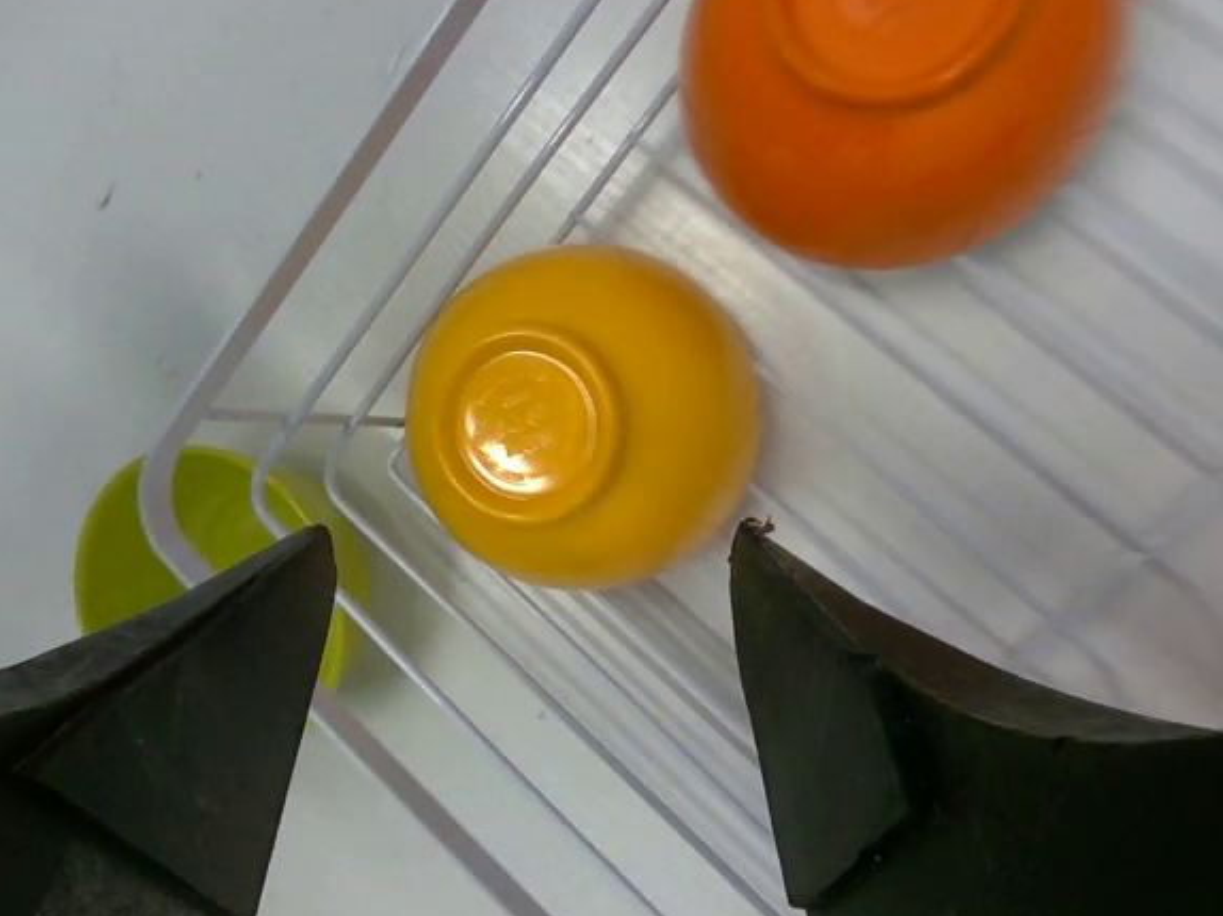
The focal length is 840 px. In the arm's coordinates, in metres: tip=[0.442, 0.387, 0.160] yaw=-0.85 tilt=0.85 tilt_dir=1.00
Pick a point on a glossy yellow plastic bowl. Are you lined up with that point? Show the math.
Glossy yellow plastic bowl: pixel (586, 412)
Going straight down, the gripper lands at: (621, 499)
Error right in the image: about -0.009 m
Error up in the image: about 0.022 m
Image right, in the arm's axes = (cos(yaw), sin(yaw)) = (cos(-0.85), sin(-0.85)) = (0.660, -0.751)
Image up, in the arm's axes = (-sin(yaw), cos(yaw)) = (0.751, 0.660)
Move = error right * image right + error up * image up = -0.009 * (0.660, -0.751) + 0.022 * (0.751, 0.660) = (0.011, 0.021) m
New position = tip + move = (0.442, 0.387) + (0.011, 0.021) = (0.453, 0.408) m
Length of the move = sqrt(0.011^2 + 0.021^2) = 0.024 m
Lined up (within 0.02 m)? 0.024 >= 0.02, so no
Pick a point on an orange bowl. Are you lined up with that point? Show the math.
Orange bowl: pixel (893, 96)
Going straight down, the gripper lands at: (621, 499)
Error right in the image: about 0.063 m
Error up in the image: about 0.093 m
Image right, in the arm's axes = (cos(yaw), sin(yaw)) = (cos(-0.85), sin(-0.85)) = (0.660, -0.751)
Image up, in the arm's axes = (-sin(yaw), cos(yaw)) = (0.751, 0.660)
Move = error right * image right + error up * image up = 0.063 * (0.660, -0.751) + 0.093 * (0.751, 0.660) = (0.111, 0.014) m
New position = tip + move = (0.442, 0.387) + (0.111, 0.014) = (0.553, 0.401) m
Length of the move = sqrt(0.111^2 + 0.014^2) = 0.112 m
Lined up (within 0.02 m)? 0.112 >= 0.02, so no
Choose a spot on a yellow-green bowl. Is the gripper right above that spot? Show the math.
Yellow-green bowl: pixel (122, 578)
Going straight down, the gripper lands at: (621, 499)
Error right in the image: about -0.203 m
Error up in the image: about -0.044 m
Image right, in the arm's axes = (cos(yaw), sin(yaw)) = (cos(-0.85), sin(-0.85)) = (0.660, -0.751)
Image up, in the arm's axes = (-sin(yaw), cos(yaw)) = (0.751, 0.660)
Move = error right * image right + error up * image up = -0.203 * (0.660, -0.751) + (-0.044) * (0.751, 0.660) = (-0.167, 0.123) m
New position = tip + move = (0.442, 0.387) + (-0.167, 0.123) = (0.275, 0.510) m
Length of the move = sqrt((-0.167)^2 + 0.123^2) = 0.207 m
Lined up (within 0.02 m)? 0.207 >= 0.02, so no
